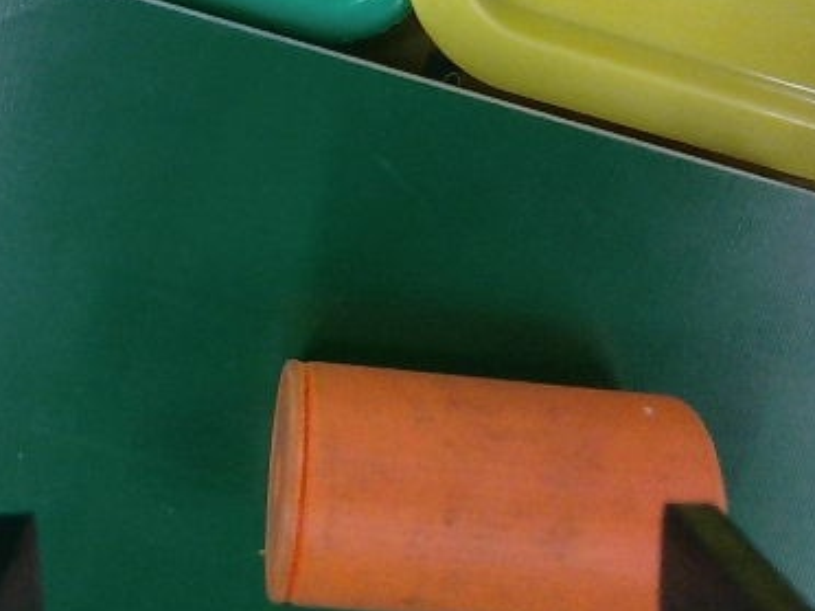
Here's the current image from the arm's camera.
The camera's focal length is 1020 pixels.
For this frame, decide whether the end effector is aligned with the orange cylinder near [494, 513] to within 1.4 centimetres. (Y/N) N
